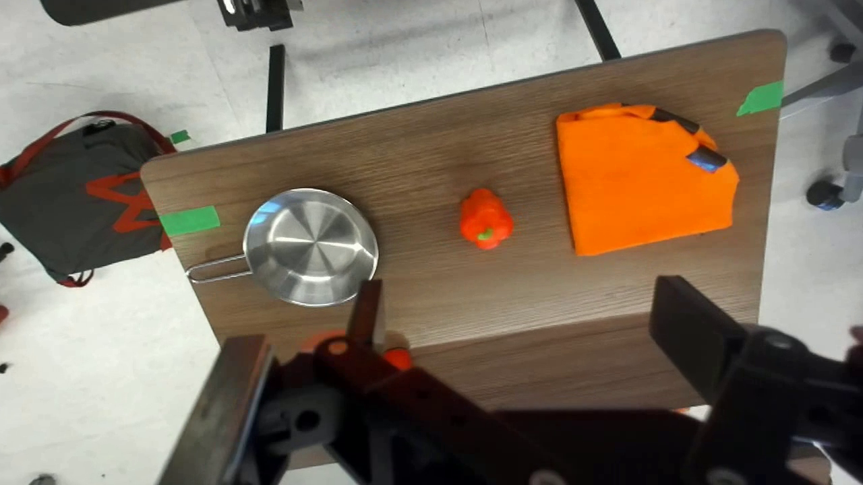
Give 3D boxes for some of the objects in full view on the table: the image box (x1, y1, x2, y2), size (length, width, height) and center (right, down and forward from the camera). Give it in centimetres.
orange-red object: [460, 189, 513, 250], [4.3, 4.3, 6.3], [5.3, -2.5, 48.8] cm
orange cloth: [556, 104, 739, 255], [16.6, 15.2, 2.2], [21.6, -6.9, 49.3] cm

